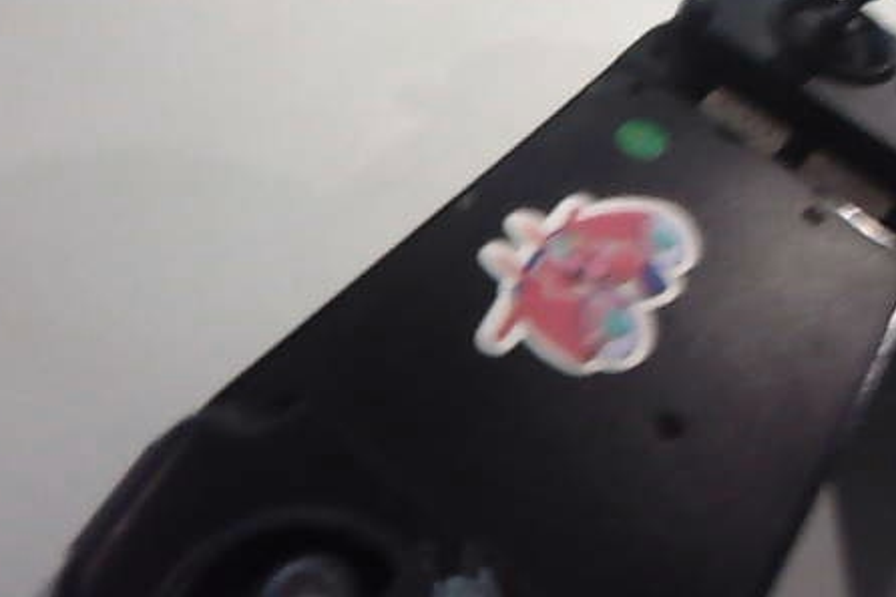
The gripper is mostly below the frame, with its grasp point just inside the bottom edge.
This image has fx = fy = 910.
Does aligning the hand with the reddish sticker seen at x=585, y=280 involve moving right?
Yes
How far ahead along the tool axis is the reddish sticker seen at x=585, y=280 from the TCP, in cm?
7.1 cm
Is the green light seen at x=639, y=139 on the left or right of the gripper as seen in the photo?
Right
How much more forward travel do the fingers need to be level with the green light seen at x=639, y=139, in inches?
4.2 in
